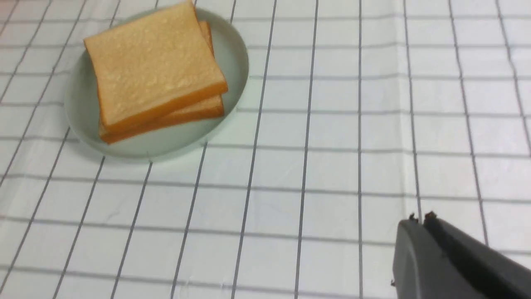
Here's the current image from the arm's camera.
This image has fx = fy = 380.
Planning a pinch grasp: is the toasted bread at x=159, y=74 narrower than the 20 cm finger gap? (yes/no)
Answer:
Yes.
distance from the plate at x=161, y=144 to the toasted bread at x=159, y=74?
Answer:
About 6.6 cm.
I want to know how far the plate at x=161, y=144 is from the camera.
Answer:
About 36.0 cm.
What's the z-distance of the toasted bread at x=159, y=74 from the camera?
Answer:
About 34.8 cm.
